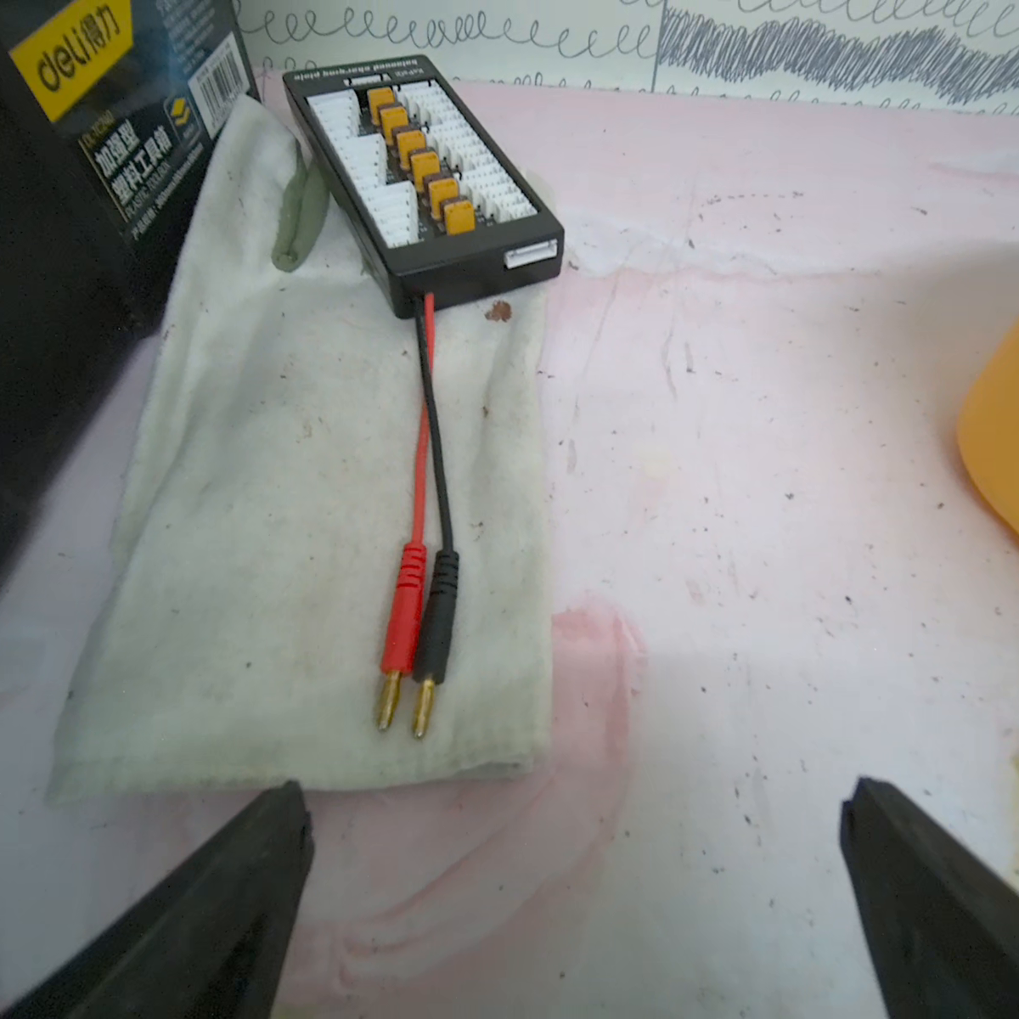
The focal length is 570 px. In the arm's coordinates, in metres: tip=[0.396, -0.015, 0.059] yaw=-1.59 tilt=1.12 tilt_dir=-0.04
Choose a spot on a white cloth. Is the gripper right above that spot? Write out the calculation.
White cloth: pixel (266, 493)
Spot straight below the gripper: (570, 857)
Error right in the image ≈ -0.080 m
Error up in the image ≈ 0.072 m
Image right, in the arm's axes = (cos(yaw), sin(yaw)) = (cos(-1.59), sin(-1.59)) = (-0.019, -1.000)
Image up, in the arm's axes = (-sin(yaw), cos(yaw)) = (1.000, -0.019)
Move = error right × image right + error up × image up = -0.080 × (-0.019, -1.000) + 0.072 × (1.000, -0.019) = (0.074, 0.079) m
Goal = tip + move = (0.396, -0.015) + (0.074, 0.079) = (0.470, 0.064) m
Distance to move = √(0.074² + 0.079²) = 0.108 m
Lined up (within 0.02 m)? 0.108 ≥ 0.02, so no
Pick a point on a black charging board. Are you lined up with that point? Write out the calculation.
Black charging board: pixel (424, 177)
Spot straight below the gripper: (570, 857)
Error right in the image ≈ -0.059 m
Error up in the image ≈ 0.205 m
Image right, in the arm's axes = (cos(yaw), sin(yaw)) = (cos(-1.59), sin(-1.59)) = (-0.019, -1.000)
Image up, in the arm's axes = (-sin(yaw), cos(yaw)) = (1.000, -0.019)
Move = error right × image right + error up × image up = -0.059 × (-0.019, -1.000) + 0.205 × (1.000, -0.019) = (0.206, 0.055) m
Goal = tip + move = (0.396, -0.015) + (0.206, 0.055) = (0.602, 0.040) m
Distance to move = √(0.206² + 0.055²) = 0.213 m
Lined up (within 0.02 m)? 0.213 ≥ 0.02, so no
